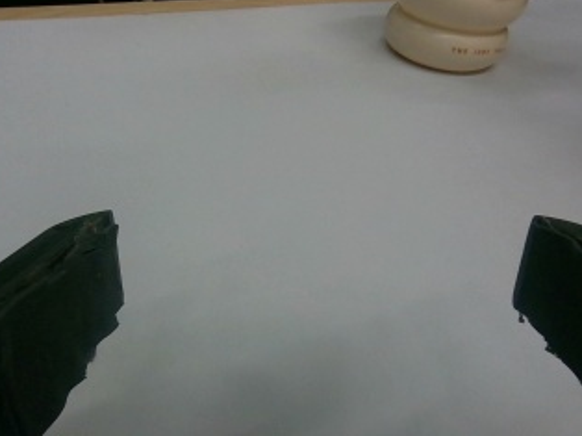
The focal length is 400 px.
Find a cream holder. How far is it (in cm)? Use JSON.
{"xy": [447, 32], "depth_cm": 30.7}
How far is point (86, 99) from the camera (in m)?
0.26
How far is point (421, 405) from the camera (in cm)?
13.7
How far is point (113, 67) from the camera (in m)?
0.29
